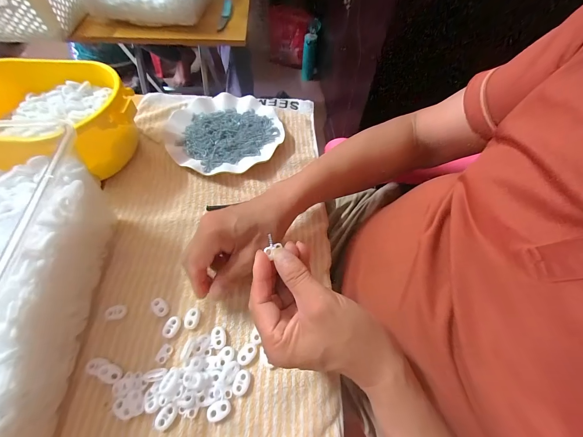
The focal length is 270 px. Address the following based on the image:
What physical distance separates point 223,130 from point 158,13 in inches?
17.80

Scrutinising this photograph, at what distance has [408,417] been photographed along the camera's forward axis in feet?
0.638

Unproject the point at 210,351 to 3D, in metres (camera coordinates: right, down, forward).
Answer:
(-0.085, 0.139, 0.282)

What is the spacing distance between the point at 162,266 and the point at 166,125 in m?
0.240

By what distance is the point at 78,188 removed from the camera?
0.272 metres

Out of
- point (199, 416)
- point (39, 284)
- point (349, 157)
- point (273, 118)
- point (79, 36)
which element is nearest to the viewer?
point (39, 284)

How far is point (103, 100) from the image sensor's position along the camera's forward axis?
1.265 feet

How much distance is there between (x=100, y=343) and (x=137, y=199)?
0.187 metres

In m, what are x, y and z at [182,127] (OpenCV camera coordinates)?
(-0.181, -0.150, 0.446)

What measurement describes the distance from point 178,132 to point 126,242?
0.195m

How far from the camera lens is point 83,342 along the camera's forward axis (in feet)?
0.912

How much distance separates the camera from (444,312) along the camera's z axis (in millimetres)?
229

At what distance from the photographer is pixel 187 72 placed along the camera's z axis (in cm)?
131.1

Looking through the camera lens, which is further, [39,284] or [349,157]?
[349,157]

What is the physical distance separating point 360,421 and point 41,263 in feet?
1.121

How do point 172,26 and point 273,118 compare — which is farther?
point 172,26

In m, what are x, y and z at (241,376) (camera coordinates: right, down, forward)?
(-0.050, 0.159, 0.271)

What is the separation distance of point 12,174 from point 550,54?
0.519 metres

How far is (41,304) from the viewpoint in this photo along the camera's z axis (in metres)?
0.225

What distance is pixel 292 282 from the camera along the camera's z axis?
217mm

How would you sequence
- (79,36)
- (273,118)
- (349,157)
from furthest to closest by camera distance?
(79,36)
(273,118)
(349,157)

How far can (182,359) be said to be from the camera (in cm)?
27.6

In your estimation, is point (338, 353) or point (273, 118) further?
point (273, 118)
